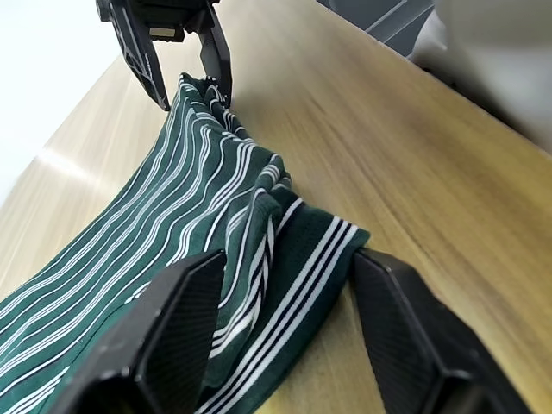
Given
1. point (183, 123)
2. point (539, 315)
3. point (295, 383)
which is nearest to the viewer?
point (539, 315)

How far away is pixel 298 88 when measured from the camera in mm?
179

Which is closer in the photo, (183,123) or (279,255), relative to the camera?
(279,255)

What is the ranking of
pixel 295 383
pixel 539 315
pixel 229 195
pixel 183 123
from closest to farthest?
pixel 539 315 → pixel 295 383 → pixel 229 195 → pixel 183 123

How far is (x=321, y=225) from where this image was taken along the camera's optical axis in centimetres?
10.5

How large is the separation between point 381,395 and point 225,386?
0.197ft

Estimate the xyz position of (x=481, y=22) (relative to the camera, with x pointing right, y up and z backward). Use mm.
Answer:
(75, 75, -96)

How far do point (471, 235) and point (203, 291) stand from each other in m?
0.091

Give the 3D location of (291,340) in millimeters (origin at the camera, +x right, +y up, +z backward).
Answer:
(4, -45, -100)

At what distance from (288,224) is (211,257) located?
0.121ft

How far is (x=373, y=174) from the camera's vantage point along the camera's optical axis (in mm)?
119

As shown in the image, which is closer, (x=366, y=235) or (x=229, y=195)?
(x=366, y=235)

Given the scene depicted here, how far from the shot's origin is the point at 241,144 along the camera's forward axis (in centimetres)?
15.4

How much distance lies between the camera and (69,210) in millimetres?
316

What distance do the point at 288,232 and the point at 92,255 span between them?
19.4 cm

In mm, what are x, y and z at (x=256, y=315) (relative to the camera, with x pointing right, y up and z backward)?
(-10, -37, -104)

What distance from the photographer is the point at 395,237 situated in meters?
0.101

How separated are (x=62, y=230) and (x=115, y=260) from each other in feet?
0.533

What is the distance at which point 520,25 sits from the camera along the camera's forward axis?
84mm

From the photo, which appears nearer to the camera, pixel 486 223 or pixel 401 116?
pixel 486 223

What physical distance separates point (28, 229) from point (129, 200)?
0.271m

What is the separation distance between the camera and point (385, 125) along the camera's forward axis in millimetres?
128

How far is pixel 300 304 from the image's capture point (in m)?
0.101
